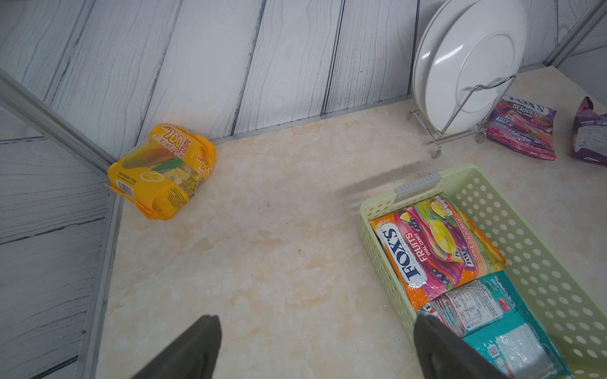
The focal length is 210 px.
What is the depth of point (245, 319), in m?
0.321
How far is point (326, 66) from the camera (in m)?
0.445
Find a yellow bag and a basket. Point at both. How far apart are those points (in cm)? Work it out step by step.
Yellow bag: at (159, 174), depth ≈ 38.2 cm
Basket: at (559, 290), depth ≈ 26.4 cm
Difference across the image ≈ 60.5 cm
Depth difference = 38.2 - 26.4 = 11.8 cm
Total distance = √(difference across the image² + depth difference²) = √(60.5² + 11.8²) = 61.6 cm
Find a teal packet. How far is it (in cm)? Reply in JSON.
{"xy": [479, 303], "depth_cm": 29.3}
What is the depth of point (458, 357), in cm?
6.6
